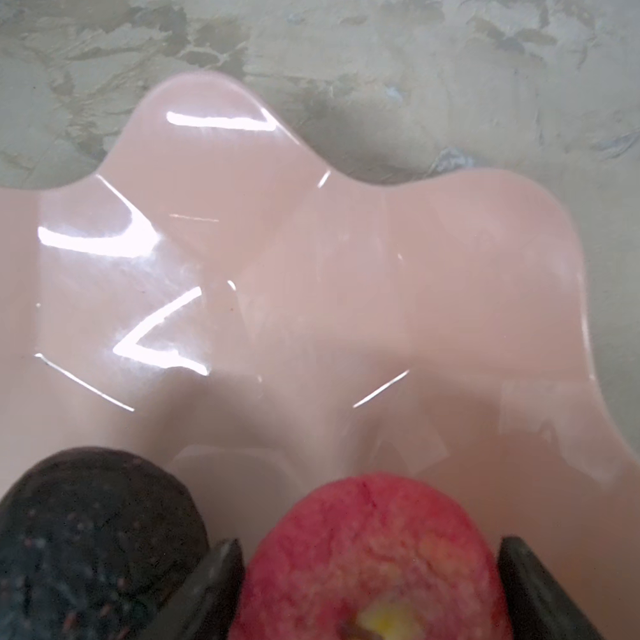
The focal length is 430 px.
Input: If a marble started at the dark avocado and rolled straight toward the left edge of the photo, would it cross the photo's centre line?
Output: no
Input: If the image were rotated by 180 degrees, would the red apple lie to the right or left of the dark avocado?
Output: left
